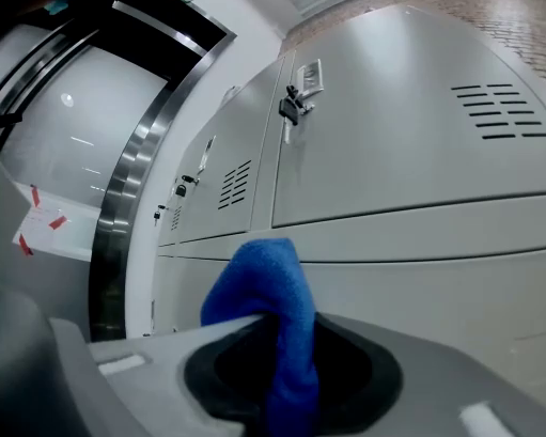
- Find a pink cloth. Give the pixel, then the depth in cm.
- No pink cloth in view, so I can't say.
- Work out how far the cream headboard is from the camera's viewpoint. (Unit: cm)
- I'd need a view that shows the cream headboard, and this one doesn't.
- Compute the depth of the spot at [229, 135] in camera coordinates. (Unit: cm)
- about 31.8 centimetres
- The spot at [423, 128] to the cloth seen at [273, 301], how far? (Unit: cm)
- about 16.0 centimetres
